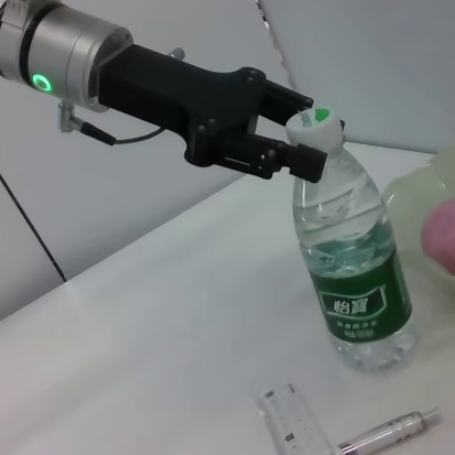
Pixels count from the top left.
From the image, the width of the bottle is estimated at 0.056 metres.
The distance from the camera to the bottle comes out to 0.395 metres.
